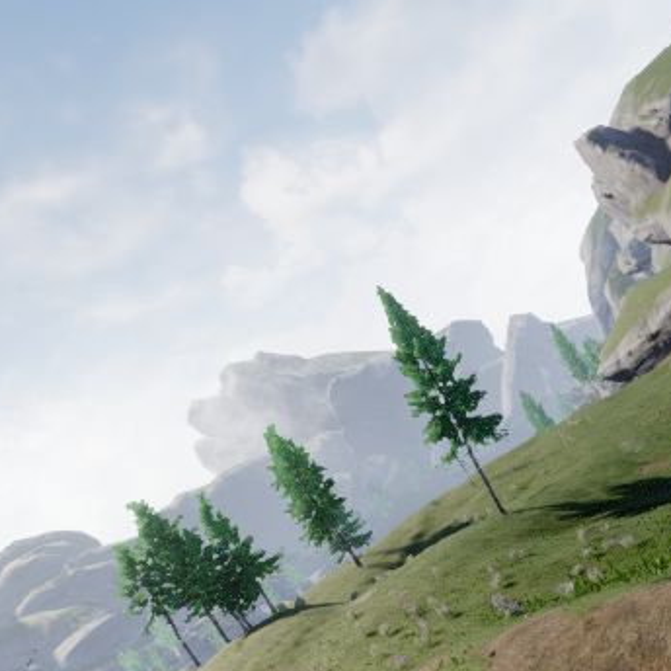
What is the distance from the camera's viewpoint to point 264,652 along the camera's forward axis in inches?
1287

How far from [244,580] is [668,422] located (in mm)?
30922

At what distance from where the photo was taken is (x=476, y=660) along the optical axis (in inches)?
613

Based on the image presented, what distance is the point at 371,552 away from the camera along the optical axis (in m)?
50.9

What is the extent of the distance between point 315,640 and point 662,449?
73.6 feet

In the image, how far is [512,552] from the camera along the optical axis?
86.6 ft

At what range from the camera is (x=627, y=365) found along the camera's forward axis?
60160mm

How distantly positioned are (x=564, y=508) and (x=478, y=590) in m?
10.1

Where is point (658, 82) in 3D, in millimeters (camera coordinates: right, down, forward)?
(39060, -29645, 76064)

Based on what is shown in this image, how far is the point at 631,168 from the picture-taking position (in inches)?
2972

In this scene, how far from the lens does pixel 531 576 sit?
22.7 m

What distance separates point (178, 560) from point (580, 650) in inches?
1630

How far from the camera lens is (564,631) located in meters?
13.9

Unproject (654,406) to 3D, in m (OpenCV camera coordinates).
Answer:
(22.63, 5.08, 41.33)

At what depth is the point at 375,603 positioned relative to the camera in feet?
100

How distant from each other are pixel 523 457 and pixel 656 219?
39754 mm

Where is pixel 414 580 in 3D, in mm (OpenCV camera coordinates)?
(4131, 12806, 30582)

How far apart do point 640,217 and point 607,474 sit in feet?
178
